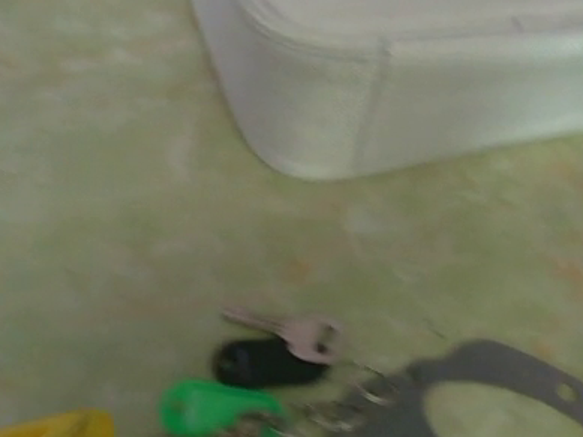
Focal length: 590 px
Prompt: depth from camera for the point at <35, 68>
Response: 33.3 cm

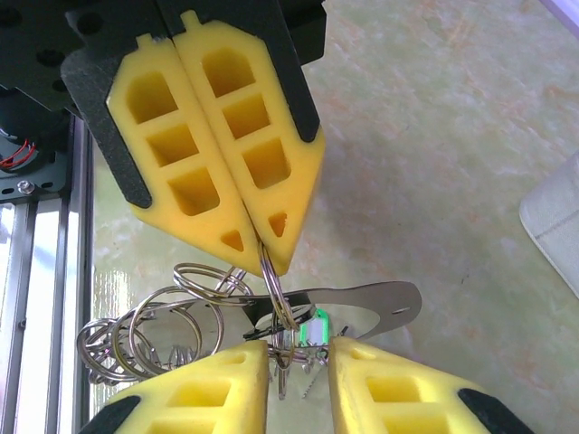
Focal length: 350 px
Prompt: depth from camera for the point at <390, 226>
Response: 35.7 cm

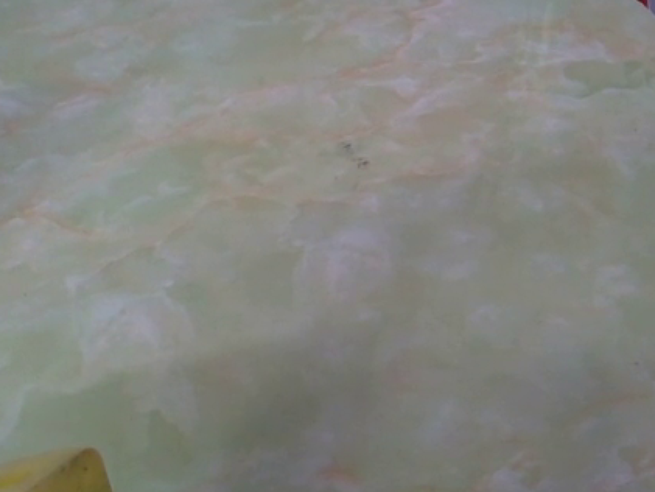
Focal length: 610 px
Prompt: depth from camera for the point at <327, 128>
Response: 25.9 cm

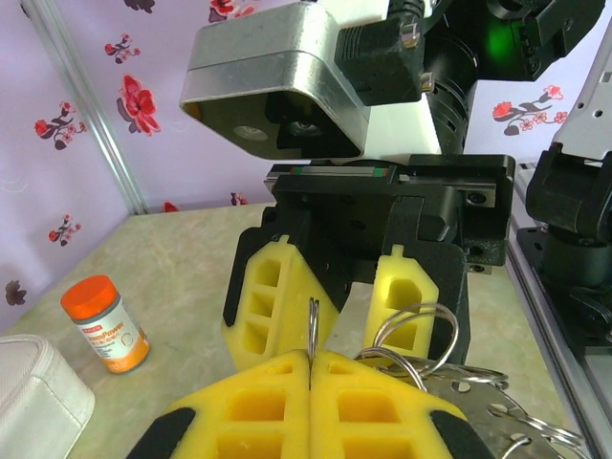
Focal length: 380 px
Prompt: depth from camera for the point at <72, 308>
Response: 38.0 cm

